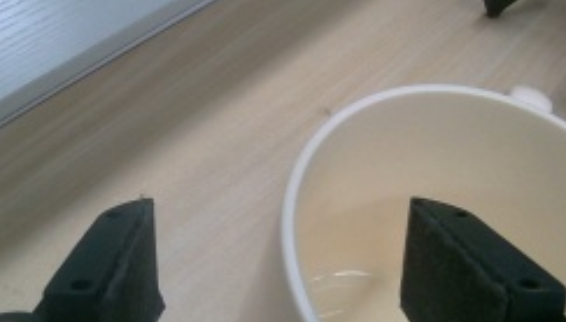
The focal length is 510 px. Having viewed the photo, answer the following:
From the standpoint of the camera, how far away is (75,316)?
0.212ft

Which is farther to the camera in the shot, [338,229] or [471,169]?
[338,229]

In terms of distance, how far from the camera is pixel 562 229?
132 mm

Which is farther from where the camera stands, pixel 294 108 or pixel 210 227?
pixel 294 108

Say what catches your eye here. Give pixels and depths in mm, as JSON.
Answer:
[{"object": "cup", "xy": [485, 159], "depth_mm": 135}]

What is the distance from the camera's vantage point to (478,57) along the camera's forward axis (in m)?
0.280

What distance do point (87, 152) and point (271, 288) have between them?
0.425 feet

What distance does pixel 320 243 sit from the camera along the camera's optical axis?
16.5 centimetres

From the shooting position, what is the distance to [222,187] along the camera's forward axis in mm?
202

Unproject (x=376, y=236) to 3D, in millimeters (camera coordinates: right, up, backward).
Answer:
(31, -26, -171)

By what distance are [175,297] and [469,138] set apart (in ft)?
0.348

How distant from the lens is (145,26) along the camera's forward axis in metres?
0.235

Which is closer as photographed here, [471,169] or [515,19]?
[471,169]

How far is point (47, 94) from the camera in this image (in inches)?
8.20

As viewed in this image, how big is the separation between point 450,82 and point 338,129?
17.3 centimetres

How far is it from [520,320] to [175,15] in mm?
218

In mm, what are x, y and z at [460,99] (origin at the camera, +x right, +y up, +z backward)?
(40, 14, -122)

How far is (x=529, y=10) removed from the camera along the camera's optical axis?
313 millimetres
